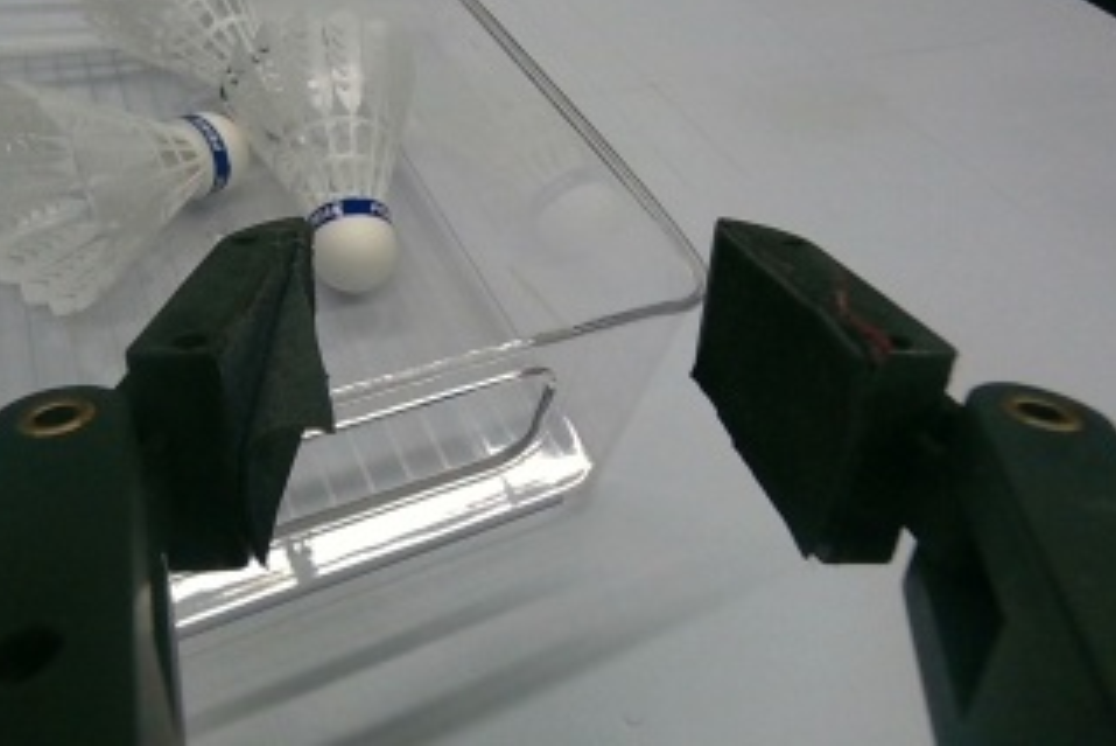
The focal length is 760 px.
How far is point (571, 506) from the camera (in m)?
0.20
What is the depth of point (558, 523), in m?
0.20
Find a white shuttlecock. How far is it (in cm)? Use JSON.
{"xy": [71, 176], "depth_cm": 18.9}
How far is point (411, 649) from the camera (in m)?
0.17
